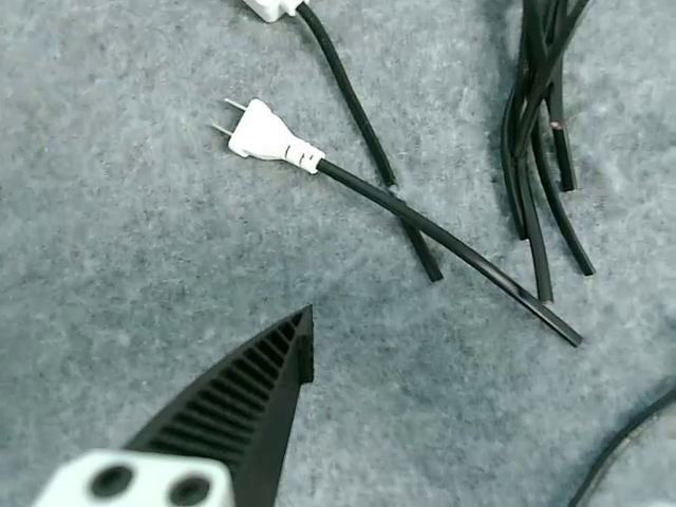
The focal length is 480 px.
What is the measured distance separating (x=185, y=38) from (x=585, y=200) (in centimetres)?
18.8

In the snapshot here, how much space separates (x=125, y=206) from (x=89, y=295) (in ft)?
0.141

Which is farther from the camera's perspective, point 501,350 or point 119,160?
point 119,160

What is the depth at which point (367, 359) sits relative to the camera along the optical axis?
19.7 cm

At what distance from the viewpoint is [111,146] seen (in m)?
0.221

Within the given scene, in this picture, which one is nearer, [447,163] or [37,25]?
[447,163]

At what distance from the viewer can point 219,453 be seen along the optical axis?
0.082m

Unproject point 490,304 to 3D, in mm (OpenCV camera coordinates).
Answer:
(62, 20, 193)

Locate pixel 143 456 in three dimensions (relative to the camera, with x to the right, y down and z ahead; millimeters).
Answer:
(-30, 32, 75)

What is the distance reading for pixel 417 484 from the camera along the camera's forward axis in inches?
7.51

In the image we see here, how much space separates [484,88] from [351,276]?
0.096m

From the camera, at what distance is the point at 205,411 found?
9.1cm

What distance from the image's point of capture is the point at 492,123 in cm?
19.9

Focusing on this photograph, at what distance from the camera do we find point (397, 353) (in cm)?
19.6

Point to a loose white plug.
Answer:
[265,136]

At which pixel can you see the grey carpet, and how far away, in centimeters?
(117, 265), 21.5 centimeters

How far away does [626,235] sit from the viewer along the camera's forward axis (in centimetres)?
18.8

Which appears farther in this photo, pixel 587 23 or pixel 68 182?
pixel 68 182

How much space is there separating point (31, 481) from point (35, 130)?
161mm
